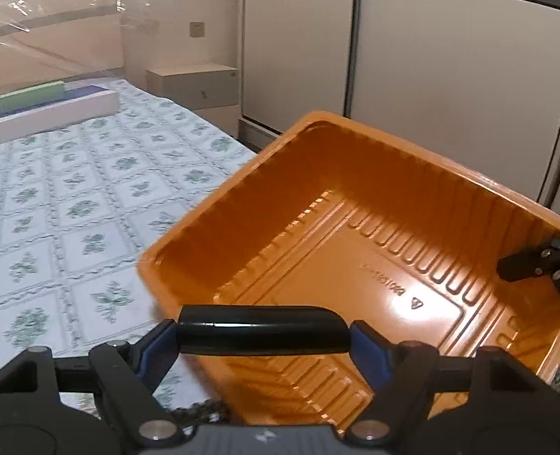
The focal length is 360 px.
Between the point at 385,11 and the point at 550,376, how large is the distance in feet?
4.227

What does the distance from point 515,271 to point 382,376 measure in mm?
149

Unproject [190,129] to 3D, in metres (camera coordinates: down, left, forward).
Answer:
(-0.188, 0.170, 0.659)

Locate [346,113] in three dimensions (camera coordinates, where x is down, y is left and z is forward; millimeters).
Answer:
(-459, -269, 1394)

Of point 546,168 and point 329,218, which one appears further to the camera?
point 546,168

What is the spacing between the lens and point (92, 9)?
1.311 m

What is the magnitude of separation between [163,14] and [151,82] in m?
0.393

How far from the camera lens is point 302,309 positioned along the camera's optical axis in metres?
0.148

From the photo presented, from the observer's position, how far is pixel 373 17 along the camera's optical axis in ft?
3.707

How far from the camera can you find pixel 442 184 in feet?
0.752

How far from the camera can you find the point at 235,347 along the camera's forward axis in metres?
0.137

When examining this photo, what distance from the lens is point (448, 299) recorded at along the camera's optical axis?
0.228 meters

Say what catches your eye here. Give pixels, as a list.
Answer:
- black bangle (262,330)

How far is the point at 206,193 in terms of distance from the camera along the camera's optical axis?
0.450m

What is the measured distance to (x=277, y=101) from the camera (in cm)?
174.4

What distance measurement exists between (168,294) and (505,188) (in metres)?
0.230

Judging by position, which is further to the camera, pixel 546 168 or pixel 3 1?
pixel 3 1

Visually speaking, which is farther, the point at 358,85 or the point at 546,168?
the point at 358,85
